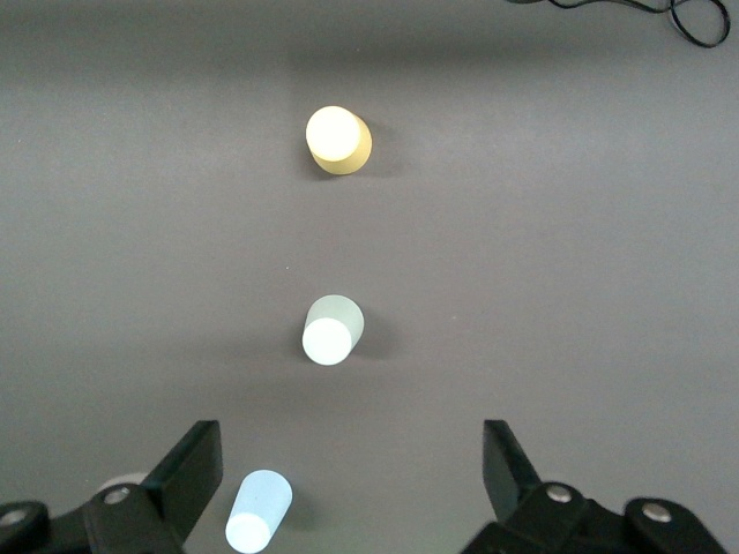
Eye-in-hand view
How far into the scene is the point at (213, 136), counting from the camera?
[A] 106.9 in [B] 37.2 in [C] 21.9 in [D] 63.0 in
C
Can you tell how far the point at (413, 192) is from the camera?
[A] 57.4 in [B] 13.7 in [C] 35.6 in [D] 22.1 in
D
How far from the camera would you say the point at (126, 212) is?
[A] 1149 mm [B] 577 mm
B
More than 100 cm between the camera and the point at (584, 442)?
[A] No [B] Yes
A
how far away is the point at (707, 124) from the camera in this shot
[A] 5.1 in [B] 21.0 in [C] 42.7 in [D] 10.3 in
B
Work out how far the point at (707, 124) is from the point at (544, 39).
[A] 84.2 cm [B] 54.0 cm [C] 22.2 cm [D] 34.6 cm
C
